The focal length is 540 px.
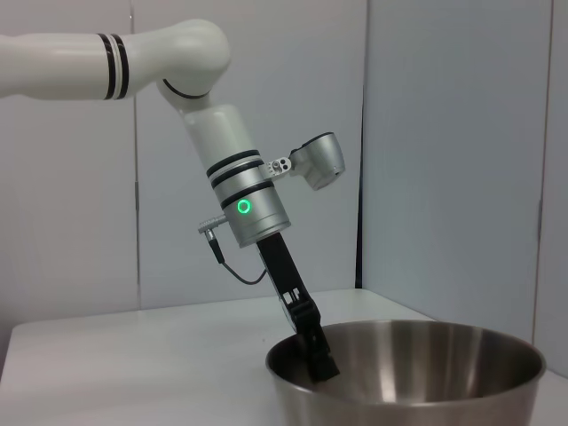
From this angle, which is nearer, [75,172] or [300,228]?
[75,172]

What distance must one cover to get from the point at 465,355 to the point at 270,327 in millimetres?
360

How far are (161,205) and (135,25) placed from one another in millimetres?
281

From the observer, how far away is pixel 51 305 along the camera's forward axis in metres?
0.836

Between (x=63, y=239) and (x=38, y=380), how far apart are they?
0.271 m

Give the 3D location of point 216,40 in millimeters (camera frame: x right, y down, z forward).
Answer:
(-66, -158, 491)

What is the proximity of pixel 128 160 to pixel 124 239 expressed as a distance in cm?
12.7

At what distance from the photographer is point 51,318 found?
838mm

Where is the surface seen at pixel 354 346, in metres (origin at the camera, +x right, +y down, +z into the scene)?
(0.066, 0.135, 0.548)

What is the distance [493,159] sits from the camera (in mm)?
721

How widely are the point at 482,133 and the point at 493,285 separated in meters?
0.207

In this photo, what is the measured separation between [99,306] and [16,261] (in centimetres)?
14.1

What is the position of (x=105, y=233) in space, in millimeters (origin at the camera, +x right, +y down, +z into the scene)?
(-292, 31, 855)

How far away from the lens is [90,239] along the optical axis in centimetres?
84.7

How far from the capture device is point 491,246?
0.735 m

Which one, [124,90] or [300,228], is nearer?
[124,90]

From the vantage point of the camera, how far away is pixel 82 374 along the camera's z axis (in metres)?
0.632

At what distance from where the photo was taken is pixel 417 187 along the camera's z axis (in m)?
0.875

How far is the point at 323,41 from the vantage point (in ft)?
3.137

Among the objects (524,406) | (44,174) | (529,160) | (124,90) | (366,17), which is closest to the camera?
(524,406)

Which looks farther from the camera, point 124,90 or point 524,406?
point 124,90

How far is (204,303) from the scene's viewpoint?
93.2cm

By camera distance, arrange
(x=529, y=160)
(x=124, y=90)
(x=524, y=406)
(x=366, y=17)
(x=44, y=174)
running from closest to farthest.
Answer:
(x=524, y=406)
(x=124, y=90)
(x=529, y=160)
(x=44, y=174)
(x=366, y=17)
